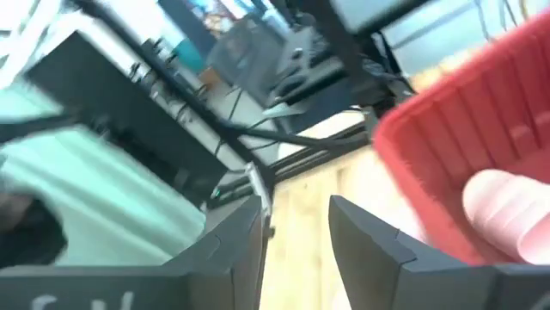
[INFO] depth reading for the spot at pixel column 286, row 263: 0.60 m.
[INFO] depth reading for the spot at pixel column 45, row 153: 1.79 m.
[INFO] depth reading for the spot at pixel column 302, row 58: 1.13 m.
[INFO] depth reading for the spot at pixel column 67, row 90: 2.00 m.
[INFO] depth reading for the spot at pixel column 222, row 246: 0.07 m.
